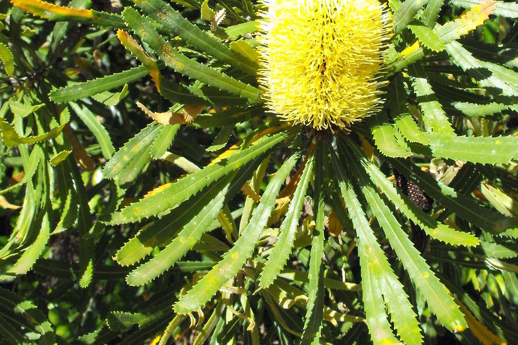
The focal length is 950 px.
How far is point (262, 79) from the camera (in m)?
0.602
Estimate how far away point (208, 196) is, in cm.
57.9
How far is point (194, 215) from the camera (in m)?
0.572
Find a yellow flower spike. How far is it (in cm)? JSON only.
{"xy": [322, 51], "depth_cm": 57.6}
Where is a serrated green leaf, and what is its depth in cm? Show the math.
Location: (239, 246)
Endpoints: (191, 311), (299, 153)
Size in the image = √((299 - 191)² + (311 - 153)²) = 191 px
Physical size ≈ 11.1 cm
Distance from the camera = focal length × physical size / size in the image = 950 × 11.1 / 191 = 55.2 cm
